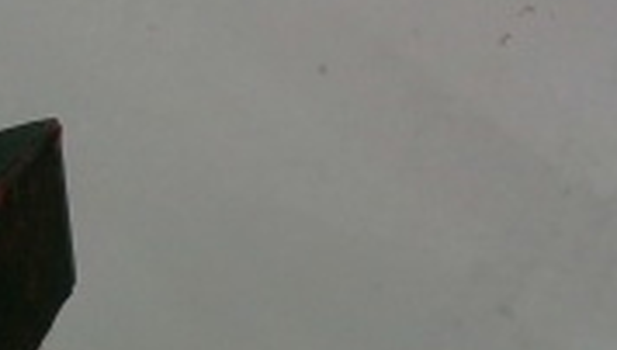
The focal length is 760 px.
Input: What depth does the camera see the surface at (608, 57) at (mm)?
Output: 216
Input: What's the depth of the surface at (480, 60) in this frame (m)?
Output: 0.22
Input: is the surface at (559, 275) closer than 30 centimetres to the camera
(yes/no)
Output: Yes
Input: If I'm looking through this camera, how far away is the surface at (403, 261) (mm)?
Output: 226
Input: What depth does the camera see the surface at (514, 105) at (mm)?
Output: 221
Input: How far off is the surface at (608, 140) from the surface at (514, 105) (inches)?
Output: 1
